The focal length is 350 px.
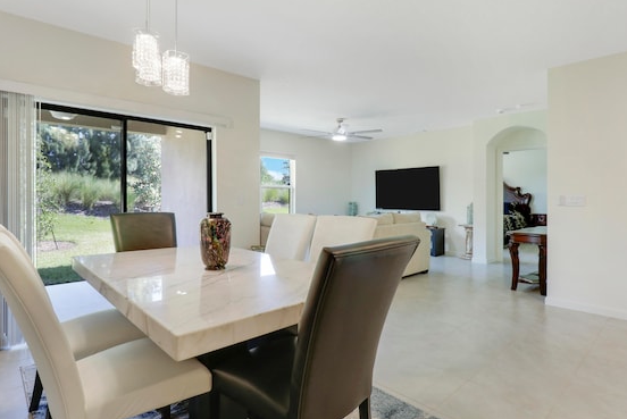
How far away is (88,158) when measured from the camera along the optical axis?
3.24 m

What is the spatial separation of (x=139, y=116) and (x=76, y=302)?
1868mm

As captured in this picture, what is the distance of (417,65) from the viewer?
3575 mm

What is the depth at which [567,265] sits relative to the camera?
140 inches

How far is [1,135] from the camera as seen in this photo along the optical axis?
256 centimetres

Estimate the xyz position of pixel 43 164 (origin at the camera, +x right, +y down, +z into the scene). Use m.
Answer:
(-2.28, -0.38, 2.97)

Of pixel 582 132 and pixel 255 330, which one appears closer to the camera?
pixel 255 330

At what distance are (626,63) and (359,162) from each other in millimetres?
5517

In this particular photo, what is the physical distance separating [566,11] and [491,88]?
1777 millimetres

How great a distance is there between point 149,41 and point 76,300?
8.69 feet

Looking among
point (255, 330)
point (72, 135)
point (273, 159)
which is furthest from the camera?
point (273, 159)

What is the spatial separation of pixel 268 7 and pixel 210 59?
3.99ft

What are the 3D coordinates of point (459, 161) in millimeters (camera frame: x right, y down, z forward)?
(2790, -910, 6665)

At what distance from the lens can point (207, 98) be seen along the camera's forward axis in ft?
12.2

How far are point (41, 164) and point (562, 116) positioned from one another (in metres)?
4.87

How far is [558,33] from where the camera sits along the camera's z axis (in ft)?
9.39

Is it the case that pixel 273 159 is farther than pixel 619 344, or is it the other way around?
pixel 273 159

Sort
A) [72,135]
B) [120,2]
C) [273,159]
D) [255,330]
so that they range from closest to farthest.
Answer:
[255,330] < [120,2] < [72,135] < [273,159]

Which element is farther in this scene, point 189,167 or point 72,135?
point 189,167

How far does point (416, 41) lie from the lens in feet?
9.96

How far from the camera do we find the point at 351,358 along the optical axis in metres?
1.13

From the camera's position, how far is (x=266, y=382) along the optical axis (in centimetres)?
117

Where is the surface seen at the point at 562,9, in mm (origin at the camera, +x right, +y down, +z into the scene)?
(1785, -1431, 2496)
